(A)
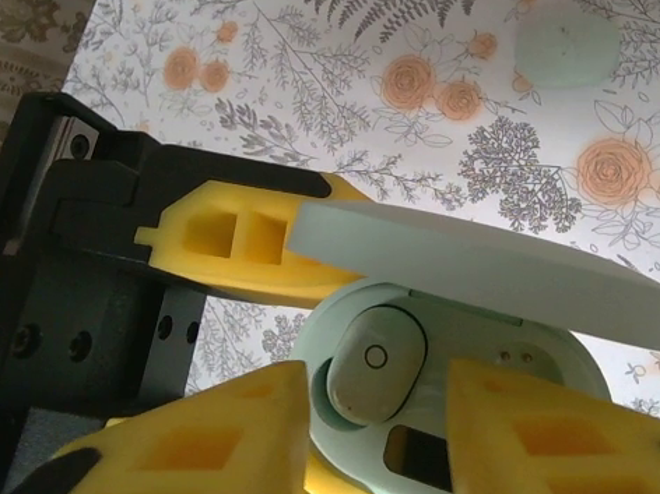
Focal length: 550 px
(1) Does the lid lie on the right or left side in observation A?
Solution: Right.
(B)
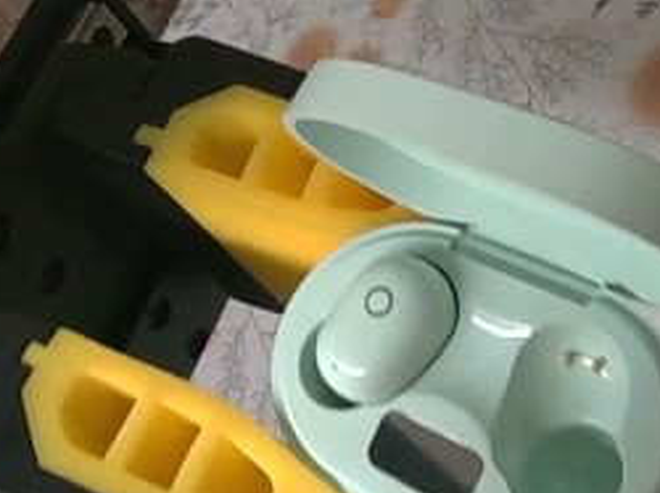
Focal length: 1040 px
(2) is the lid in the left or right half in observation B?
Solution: Right.
